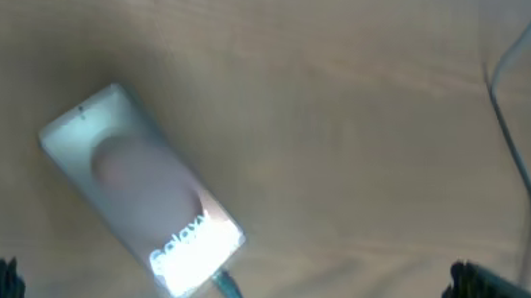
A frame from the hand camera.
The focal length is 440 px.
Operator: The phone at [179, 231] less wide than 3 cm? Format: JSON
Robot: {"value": false}
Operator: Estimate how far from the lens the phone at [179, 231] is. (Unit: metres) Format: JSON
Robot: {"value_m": 0.341}
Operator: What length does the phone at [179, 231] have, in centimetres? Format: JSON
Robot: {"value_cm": 16.8}
